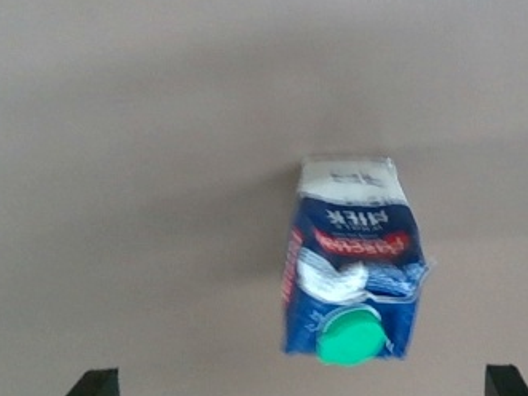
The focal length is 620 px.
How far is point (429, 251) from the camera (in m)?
0.520
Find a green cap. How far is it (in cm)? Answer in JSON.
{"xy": [351, 339], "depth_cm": 31.5}
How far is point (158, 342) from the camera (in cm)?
53.8
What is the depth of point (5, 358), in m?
0.540
